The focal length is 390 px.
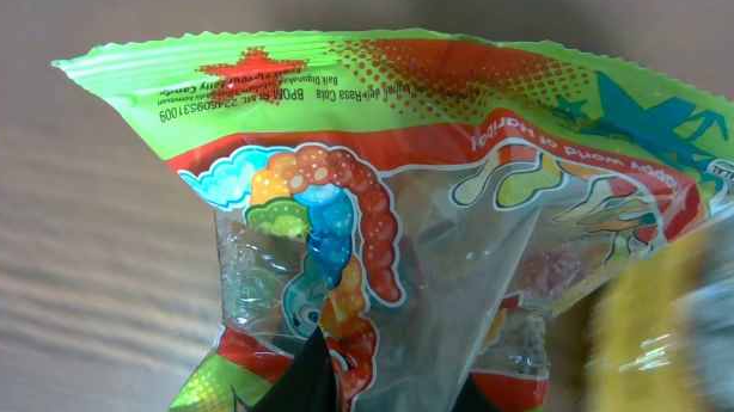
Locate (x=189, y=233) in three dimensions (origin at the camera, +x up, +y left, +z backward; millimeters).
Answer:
(-11, 73, -160)

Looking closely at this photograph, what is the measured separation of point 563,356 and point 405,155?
115 millimetres

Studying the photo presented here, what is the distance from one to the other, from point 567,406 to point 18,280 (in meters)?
0.23

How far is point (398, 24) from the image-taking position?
0.16 meters

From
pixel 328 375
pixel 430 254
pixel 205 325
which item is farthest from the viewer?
pixel 205 325

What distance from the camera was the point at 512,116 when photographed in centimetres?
9.3

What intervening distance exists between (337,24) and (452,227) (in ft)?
0.37

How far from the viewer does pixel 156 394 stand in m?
0.16

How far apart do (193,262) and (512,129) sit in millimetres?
132

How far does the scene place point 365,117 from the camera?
0.10 metres

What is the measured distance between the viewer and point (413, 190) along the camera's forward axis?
0.308ft

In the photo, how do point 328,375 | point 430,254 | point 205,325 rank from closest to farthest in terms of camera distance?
1. point 328,375
2. point 430,254
3. point 205,325

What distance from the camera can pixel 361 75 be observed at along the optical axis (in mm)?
96

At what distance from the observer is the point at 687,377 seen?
128 mm

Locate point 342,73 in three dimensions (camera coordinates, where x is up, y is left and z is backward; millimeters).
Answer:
(33, 6, -96)

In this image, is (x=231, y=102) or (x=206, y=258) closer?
(x=231, y=102)

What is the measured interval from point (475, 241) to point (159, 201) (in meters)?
0.13

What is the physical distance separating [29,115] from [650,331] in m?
0.26

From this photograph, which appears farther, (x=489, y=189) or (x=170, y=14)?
(x=170, y=14)

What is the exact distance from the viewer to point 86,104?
6.48 inches

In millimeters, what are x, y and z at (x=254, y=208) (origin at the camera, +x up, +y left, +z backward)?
(-1, 29, -101)

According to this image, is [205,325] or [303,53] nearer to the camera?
[303,53]

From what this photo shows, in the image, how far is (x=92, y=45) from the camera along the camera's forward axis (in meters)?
0.17
